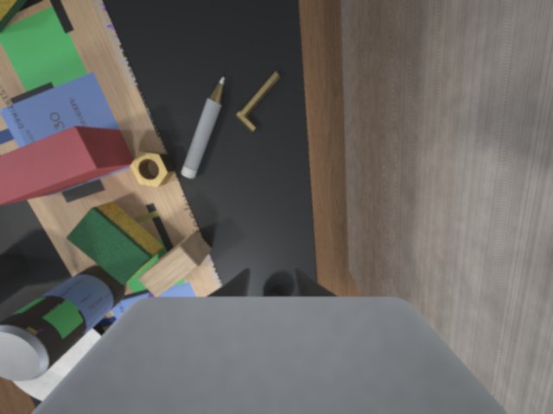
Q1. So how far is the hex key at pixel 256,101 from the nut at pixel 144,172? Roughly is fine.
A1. Around 16 centimeters.

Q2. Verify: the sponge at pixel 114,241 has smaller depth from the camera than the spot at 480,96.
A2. Yes

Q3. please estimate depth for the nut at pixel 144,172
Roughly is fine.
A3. Somewhere near 29 centimeters.

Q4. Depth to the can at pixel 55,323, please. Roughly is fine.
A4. It's roughly 24 centimeters from the lens.

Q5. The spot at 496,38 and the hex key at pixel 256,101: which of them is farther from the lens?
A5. The more distant is the spot at 496,38.

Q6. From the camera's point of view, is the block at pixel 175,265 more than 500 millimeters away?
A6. No

